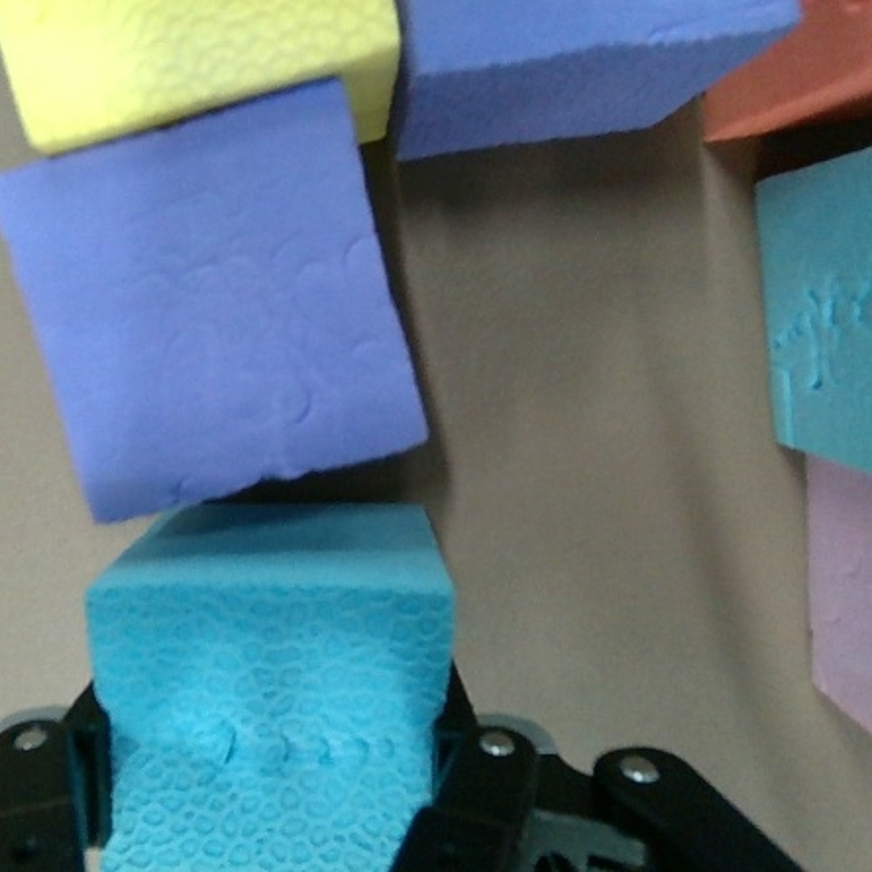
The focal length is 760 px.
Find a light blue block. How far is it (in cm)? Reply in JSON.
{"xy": [857, 228], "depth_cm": 14.1}
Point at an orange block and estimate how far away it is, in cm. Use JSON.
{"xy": [869, 52], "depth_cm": 11.6}
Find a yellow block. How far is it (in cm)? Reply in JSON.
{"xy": [126, 28], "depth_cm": 11.2}
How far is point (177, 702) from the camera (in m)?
0.12
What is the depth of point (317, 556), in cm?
13.0
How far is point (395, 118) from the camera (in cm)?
14.6
